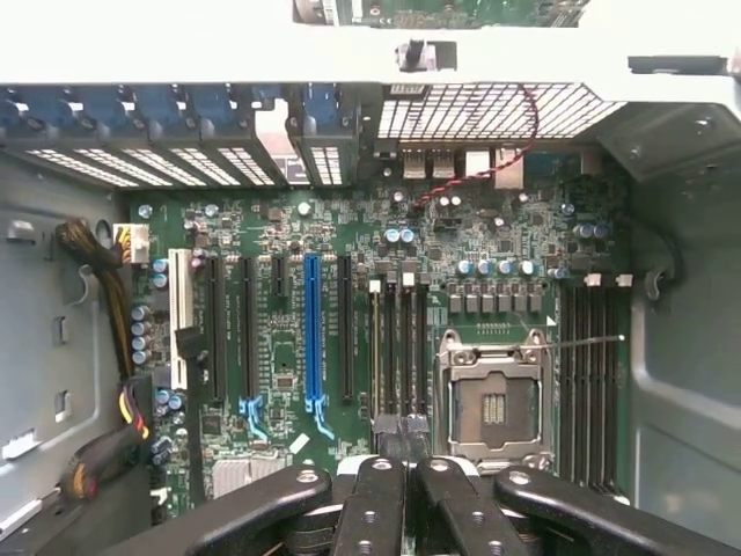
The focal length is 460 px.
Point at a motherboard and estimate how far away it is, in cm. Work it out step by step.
Location: (349, 307)
Endpoints: (133, 356), (597, 310)
Apparent size = √((597 - 133)² + (356 - 310)²) = 466 px
Real size ≈ 29.7 cm
Depth = focal length · real size / apparent size = 460 · 29.7 / 466 = 29.3 cm
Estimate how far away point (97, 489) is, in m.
0.228
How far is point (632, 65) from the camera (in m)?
0.162
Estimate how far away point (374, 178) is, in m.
0.291
